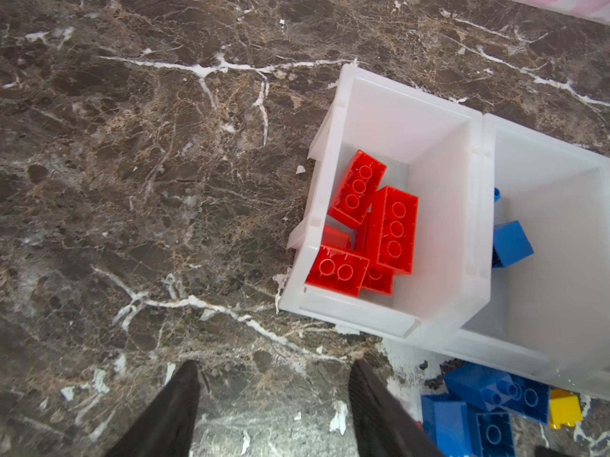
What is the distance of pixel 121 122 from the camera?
22.6 centimetres

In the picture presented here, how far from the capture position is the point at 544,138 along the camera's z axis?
238 mm

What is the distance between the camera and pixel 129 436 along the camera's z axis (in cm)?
5.8

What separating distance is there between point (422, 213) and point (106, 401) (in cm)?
30.1

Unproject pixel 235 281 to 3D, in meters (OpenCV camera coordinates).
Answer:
(-0.064, 0.044, 0.225)

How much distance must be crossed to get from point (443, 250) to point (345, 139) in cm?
13.6

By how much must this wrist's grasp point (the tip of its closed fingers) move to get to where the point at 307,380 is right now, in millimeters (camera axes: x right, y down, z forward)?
(14, 72, 131)

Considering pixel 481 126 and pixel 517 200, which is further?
pixel 517 200

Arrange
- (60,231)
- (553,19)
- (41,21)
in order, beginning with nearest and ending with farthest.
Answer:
(60,231) → (41,21) → (553,19)

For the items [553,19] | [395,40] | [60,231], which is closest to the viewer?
[60,231]

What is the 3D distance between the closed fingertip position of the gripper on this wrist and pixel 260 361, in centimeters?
13.8

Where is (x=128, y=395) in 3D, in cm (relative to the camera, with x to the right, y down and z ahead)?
(-13.8, 12.2, 18.6)

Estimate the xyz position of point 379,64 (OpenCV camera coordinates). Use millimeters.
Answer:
(86, -183, 320)

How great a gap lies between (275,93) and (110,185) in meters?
0.18

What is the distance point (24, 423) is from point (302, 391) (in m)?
0.21

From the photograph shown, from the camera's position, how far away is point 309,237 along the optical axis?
0.554ft

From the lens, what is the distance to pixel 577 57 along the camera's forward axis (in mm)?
406

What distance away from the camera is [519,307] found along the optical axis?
0.905 ft

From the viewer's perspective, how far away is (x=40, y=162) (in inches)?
7.89

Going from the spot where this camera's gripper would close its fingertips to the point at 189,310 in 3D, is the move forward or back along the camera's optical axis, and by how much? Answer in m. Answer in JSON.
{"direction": "forward", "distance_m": 0.117}

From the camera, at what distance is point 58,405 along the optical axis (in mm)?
172

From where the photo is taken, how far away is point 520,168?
0.27 metres

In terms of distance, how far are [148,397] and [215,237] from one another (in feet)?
0.42

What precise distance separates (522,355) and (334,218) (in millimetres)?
180

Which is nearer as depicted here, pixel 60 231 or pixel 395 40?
pixel 60 231

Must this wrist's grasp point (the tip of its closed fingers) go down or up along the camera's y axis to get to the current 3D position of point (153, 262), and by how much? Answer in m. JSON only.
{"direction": "up", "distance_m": 0.023}

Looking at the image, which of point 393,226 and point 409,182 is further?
point 409,182
